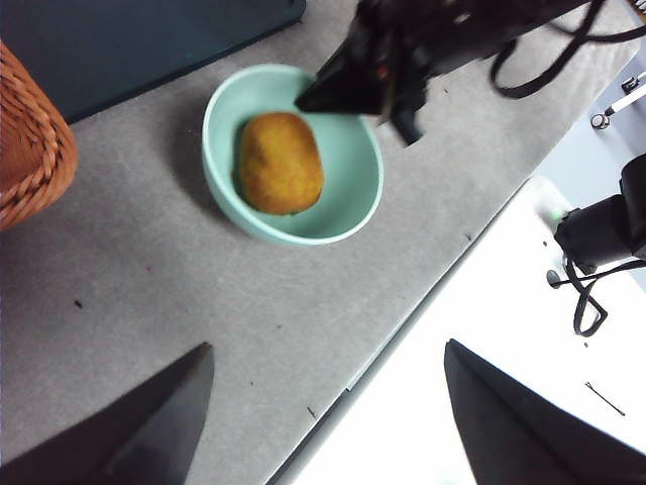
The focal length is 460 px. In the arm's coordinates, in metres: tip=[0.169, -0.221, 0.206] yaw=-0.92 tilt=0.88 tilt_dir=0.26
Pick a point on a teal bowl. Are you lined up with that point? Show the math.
Teal bowl: pixel (263, 88)
Spot straight below the gripper: (204, 411)
Error right in the image ~ 0.006 m
Error up in the image ~ 0.199 m
Image right, in the arm's axes = (cos(yaw), sin(yaw)) = (cos(-0.92), sin(-0.92)) = (0.606, -0.796)
Image up, in the arm's axes = (-sin(yaw), cos(yaw)) = (0.796, 0.606)
Move = error right * image right + error up * image up = 0.006 * (0.606, -0.796) + 0.199 * (0.796, 0.606) = (0.162, 0.116) m
New position = tip + move = (0.169, -0.221) + (0.162, 0.116) = (0.331, -0.105) m
Length of the move = sqrt(0.162**2 + 0.116**2) = 0.199 m
Lined up (within 0.02 m)? 0.199 >= 0.02, so no
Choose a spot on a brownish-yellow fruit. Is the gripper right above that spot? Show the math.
Brownish-yellow fruit: pixel (281, 169)
Spot straight below the gripper: (204, 411)
Error right in the image ~ 0.022 m
Error up in the image ~ 0.145 m
Image right, in the arm's axes = (cos(yaw), sin(yaw)) = (cos(-0.92), sin(-0.92)) = (0.606, -0.796)
Image up, in the arm's axes = (-sin(yaw), cos(yaw)) = (0.796, 0.606)
Move = error right * image right + error up * image up = 0.022 * (0.606, -0.796) + 0.145 * (0.796, 0.606) = (0.129, 0.070) m
New position = tip + move = (0.169, -0.221) + (0.129, 0.070) = (0.298, -0.151) m
Length of the move = sqrt(0.129**2 + 0.070**2) = 0.147 m
Lined up (within 0.02 m)? 0.147 >= 0.02, so no
